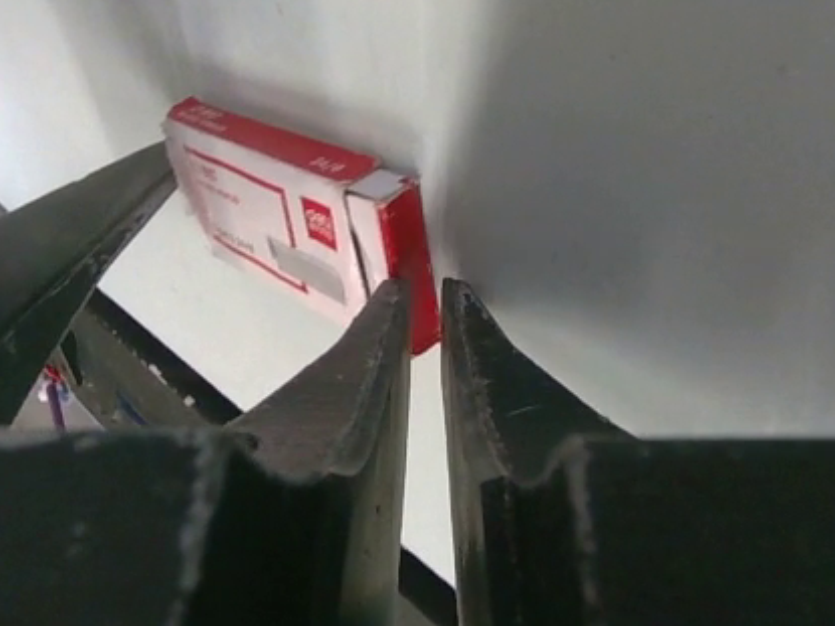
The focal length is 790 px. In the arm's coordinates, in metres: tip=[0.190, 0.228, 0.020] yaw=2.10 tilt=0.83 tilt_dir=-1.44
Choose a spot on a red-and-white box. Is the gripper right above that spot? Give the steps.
Red-and-white box: at (304, 210)
Spot straight below the gripper: (430, 289)
Offset right in the image ≈ -0.027 m
Offset up in the image ≈ 0.009 m
Image right, in the arm's axes = (cos(yaw), sin(yaw)) = (cos(2.10), sin(2.10)) = (-0.505, 0.863)
Image up, in the arm's axes = (-sin(yaw), cos(yaw)) = (-0.863, -0.505)
Move = offset right × image right + offset up × image up = -0.027 × (-0.505, 0.863) + 0.009 × (-0.863, -0.505) = (0.006, -0.028) m
New position = tip + move = (0.190, 0.228) + (0.006, -0.028) = (0.196, 0.200) m
Distance to move = √(0.006² + (-0.028)²) = 0.029 m
Lined up (within 0.02 m)? 0.029 ≥ 0.02, so no
